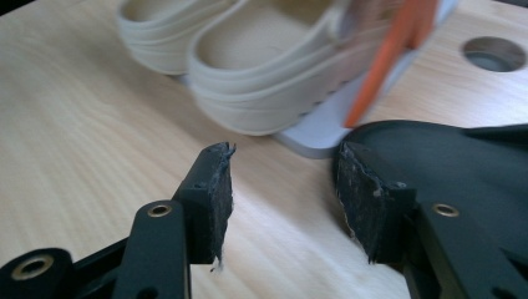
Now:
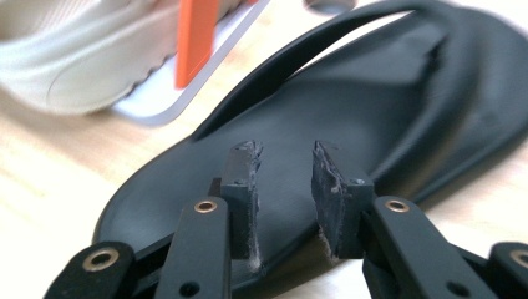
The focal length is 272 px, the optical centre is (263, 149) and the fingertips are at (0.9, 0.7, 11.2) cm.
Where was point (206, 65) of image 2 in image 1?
[371, 107]
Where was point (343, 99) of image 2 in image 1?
out of view
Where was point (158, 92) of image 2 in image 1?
[323, 126]
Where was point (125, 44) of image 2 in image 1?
[313, 79]
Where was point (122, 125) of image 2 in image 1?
[283, 150]
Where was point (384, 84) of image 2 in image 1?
out of view
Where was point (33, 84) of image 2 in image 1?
[230, 107]
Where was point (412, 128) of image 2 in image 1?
out of view
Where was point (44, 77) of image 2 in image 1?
[244, 103]
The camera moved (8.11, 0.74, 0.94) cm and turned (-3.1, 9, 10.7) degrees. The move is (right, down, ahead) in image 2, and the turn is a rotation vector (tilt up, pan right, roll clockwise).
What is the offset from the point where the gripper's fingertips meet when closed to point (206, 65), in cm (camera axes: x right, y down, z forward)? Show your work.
Match in image 1: (371, 107)
Lens distortion: small
With the camera's turn undone = (371, 107) rotated by (3.1, -9, -10.7) degrees = (315, 79)
Shift in x = 315 - 206 = 109 px
Pixels from centre = 315 - 263 = 52 px
Depth = (focal length · move right - pixels from centre · move ahead) / shift = (272 · 8.11 - 52 · 0.94) / 109 = (2205.92 - 48.88) / 109 = 2157.04 / 109 = 19.8 cm
Right of the camera = (x - centre x) · depth / focal length = (206 - 263) · 19.8 / 272 = -4.1 cm
Down from the camera = (y - centre y) · depth / focal length = (65 - 149) · 19.8 / 272 = -6.1 cm
From the fingertips = (right, down, depth) - fingertips = (-4.1, -6.1, 19.8) - (0.9, 0.7, 11.2) = (-5.0, -6.8, 8.6) cm
Would the fingertips close on that exact spot? no
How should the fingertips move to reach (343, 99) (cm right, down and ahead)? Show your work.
Match in image 1: out of view, so can't triangulate
Depth by eye ≈ 13.9 cm
Right of the camera = (x - centre x) · depth / focal length = (343 - 263) · 13.9 / 272 = 4.1 cm
Down from the camera = (y - centre y) · depth / focal length = (99 - 149) · 13.9 / 272 = -2.6 cm
From the fingertips = (right, down, depth) - fingertips = (4.1, -2.6, 13.9) - (0.9, 0.7, 11.2) = (3.2, -3.3, 2.7) cm
Would the fingertips close on that exact spot? no
